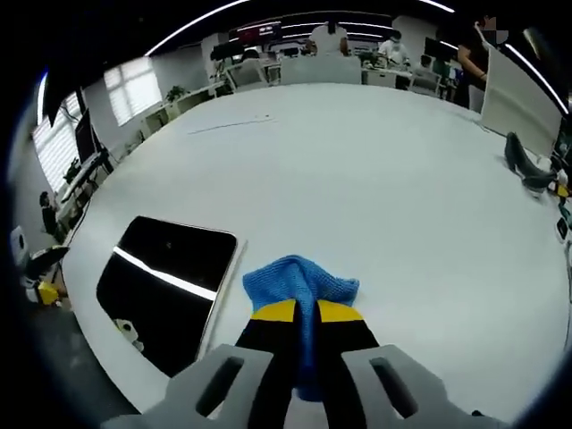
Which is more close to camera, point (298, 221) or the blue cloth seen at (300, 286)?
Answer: The blue cloth seen at (300, 286).
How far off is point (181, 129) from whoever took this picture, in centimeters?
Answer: 55.8 cm.
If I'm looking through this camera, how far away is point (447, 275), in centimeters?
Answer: 12.5 cm.
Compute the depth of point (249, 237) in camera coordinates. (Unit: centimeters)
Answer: 18.2 cm.
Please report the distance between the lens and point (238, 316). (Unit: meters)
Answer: 0.129 m.
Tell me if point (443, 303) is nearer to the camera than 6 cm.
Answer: No.
